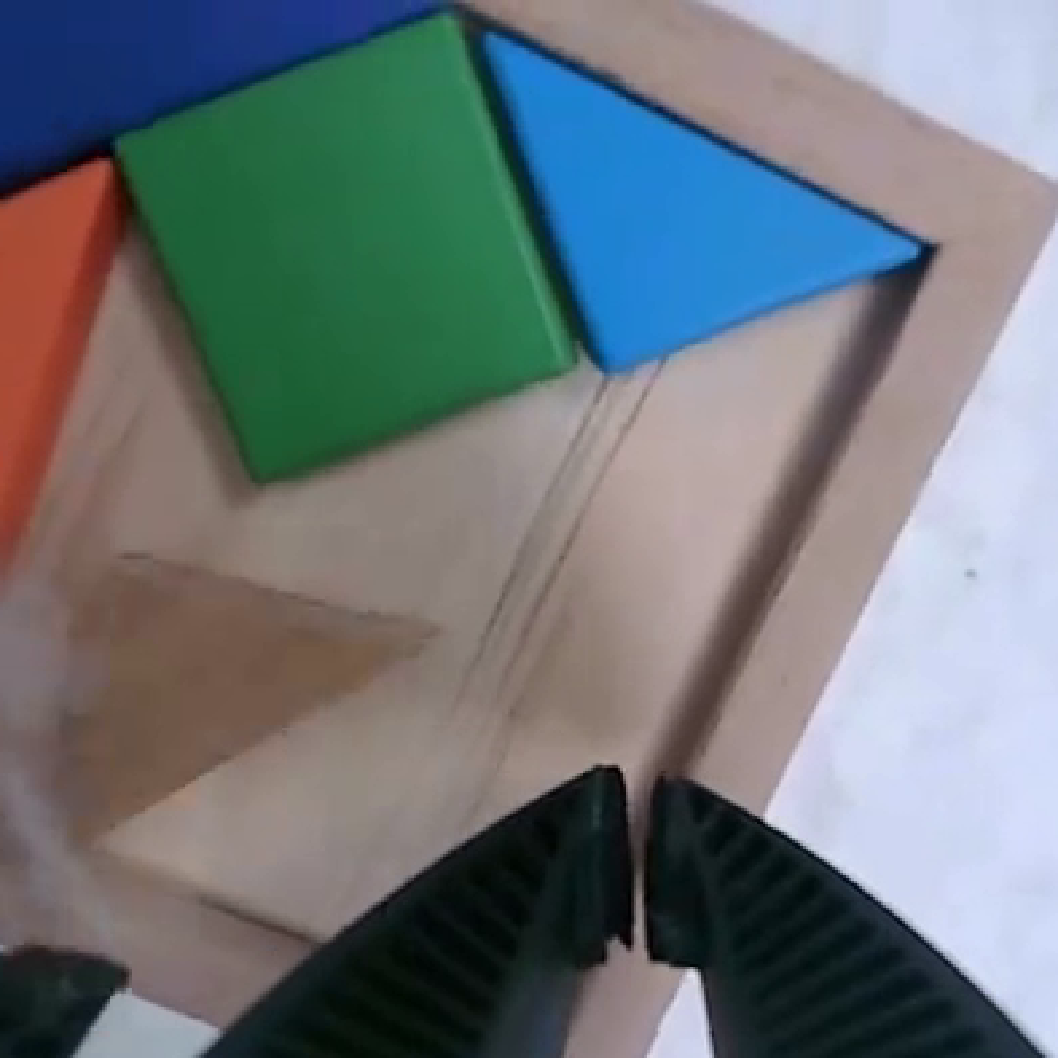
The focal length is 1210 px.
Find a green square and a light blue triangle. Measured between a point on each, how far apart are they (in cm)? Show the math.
Green square: pixel (334, 243), depth ≈ 11.8 cm
Light blue triangle: pixel (683, 216), depth ≈ 12.0 cm
Offset in the image plane ≈ 3.4 cm
Depth offset = 12.0 - 11.8 = 0.2 cm
Distance = √(offset in the image plane² + depth offset²) = √(3.4² + 0.2²) = 3.4 cm
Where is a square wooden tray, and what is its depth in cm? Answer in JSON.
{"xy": [871, 538], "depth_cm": 13.3}
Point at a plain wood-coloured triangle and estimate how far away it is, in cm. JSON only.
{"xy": [186, 672], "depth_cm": 13.5}
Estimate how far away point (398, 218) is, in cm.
11.8
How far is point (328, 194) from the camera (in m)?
0.117
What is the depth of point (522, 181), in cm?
12.0
